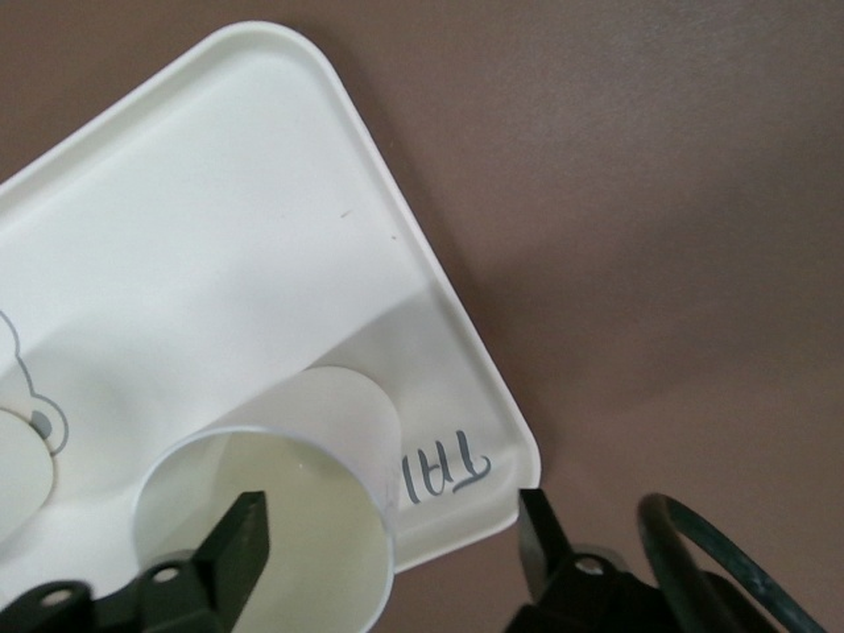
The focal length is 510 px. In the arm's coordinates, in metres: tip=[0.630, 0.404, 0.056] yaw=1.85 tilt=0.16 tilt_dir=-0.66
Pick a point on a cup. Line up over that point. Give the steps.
Cup: at (284, 508)
Where the gripper would land: (391, 504)
Offset right in the image ≈ -0.048 m
Offset up in the image ≈ -0.022 m
Image right, in the arm's axes = (cos(yaw), sin(yaw)) = (cos(1.85), sin(1.85)) = (-0.276, 0.961)
Image up, in the arm's axes = (-sin(yaw), cos(yaw)) = (-0.961, -0.276)
Move = offset right × image right + offset up × image up = -0.048 × (-0.276, 0.961) + (-0.022) × (-0.961, -0.276) = (0.034, -0.040) m
Goal = tip + move = (0.630, 0.404) + (0.034, -0.040) = (0.664, 0.364) m
Length of the move = √(0.034² + (-0.040)²) = 0.052 m
Already lined up (within 0.02 m)? 0.052 ≥ 0.02, so no
